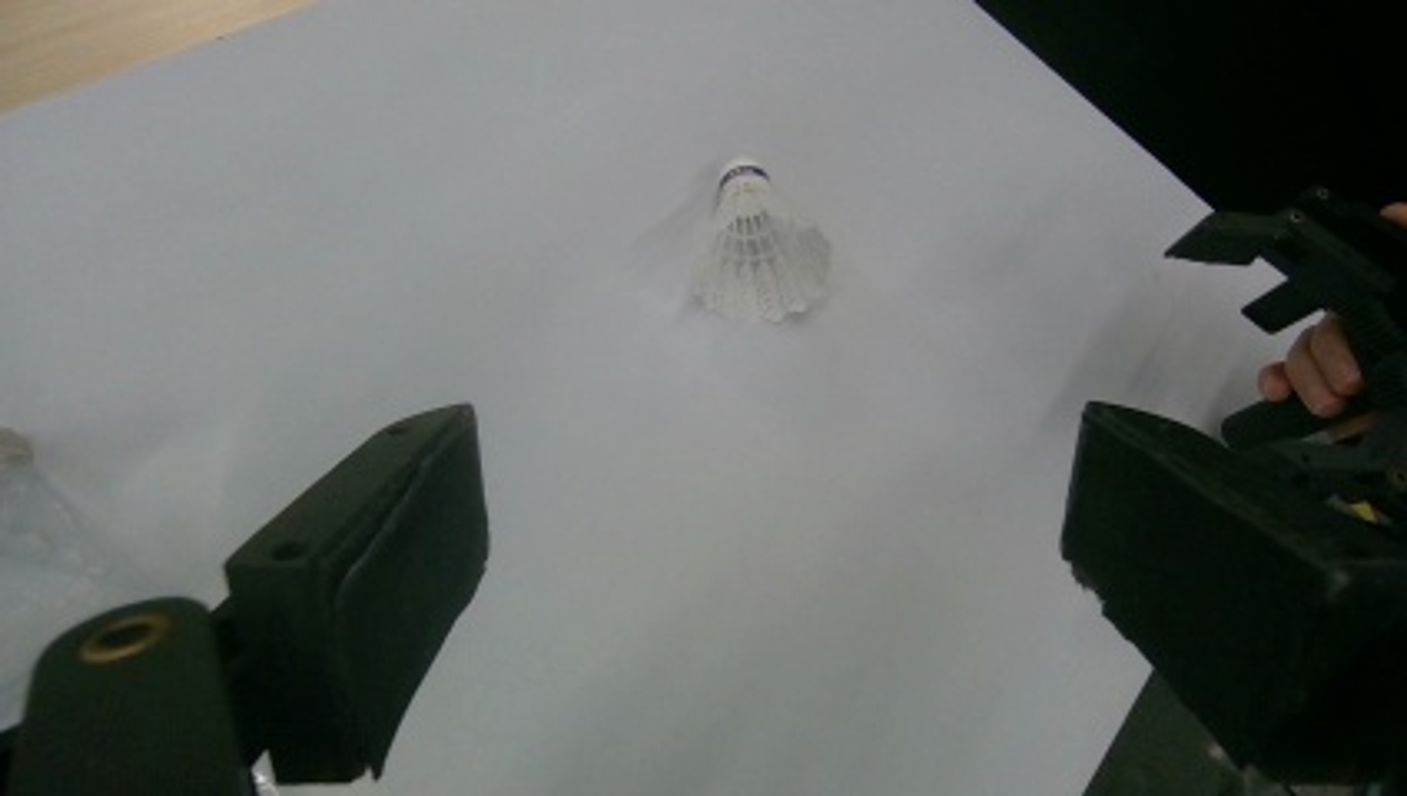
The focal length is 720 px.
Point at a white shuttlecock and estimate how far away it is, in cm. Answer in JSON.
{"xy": [758, 273], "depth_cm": 35.0}
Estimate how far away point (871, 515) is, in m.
0.320
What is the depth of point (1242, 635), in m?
0.068
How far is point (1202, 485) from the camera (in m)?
0.073
